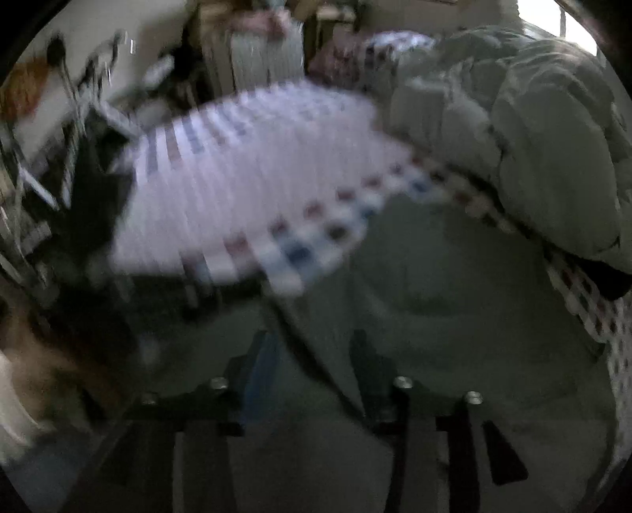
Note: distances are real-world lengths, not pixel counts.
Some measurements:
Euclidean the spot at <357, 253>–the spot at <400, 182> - 0.144 metres
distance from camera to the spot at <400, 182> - 0.291 metres
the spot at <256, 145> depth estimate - 0.374 metres
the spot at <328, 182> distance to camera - 0.300 metres
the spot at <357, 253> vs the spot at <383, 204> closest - the spot at <357, 253>
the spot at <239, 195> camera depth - 0.292 metres
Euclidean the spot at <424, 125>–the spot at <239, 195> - 0.311 metres
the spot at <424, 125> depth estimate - 0.308 metres
